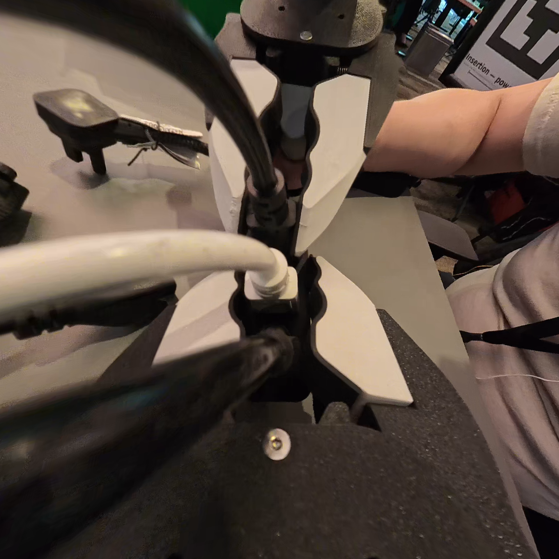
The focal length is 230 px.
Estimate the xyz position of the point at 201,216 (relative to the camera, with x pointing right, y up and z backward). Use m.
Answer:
(-0.063, 0.051, -0.190)

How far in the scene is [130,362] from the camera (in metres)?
0.07

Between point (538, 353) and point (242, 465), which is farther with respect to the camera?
point (538, 353)

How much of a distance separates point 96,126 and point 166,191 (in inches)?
2.18

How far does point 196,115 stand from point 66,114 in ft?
0.45

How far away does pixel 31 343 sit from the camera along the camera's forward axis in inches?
4.70

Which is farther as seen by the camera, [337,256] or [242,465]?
[337,256]

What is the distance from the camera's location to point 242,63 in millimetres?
117

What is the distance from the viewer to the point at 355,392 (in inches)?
2.50

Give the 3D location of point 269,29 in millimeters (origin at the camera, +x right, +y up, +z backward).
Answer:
(-5, 124, -116)

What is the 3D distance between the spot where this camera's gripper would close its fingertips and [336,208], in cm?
5.2

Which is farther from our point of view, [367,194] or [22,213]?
[367,194]

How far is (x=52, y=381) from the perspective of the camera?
116 millimetres

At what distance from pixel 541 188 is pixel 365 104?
2.12m

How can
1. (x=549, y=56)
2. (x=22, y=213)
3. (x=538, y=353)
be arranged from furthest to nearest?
(x=549, y=56)
(x=538, y=353)
(x=22, y=213)

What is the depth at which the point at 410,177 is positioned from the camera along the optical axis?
0.31 meters

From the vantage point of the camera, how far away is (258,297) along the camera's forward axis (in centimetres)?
9.1

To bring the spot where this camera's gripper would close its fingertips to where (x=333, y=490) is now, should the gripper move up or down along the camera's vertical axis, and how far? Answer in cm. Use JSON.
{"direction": "down", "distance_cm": 4.7}

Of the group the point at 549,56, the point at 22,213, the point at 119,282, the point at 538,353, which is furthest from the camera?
the point at 549,56

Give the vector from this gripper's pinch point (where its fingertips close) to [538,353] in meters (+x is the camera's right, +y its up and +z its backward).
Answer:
(0.273, -0.086, -0.103)

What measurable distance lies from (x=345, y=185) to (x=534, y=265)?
322 millimetres

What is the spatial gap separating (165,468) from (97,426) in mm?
18

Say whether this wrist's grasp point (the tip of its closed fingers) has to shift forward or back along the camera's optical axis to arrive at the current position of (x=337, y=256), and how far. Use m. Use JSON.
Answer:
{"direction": "forward", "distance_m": 0.076}

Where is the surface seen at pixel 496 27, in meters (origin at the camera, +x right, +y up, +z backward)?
(0.469, 0.545, -0.507)

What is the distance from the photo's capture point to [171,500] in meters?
0.04

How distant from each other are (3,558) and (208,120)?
0.14 metres

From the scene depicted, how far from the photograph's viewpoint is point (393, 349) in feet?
0.25
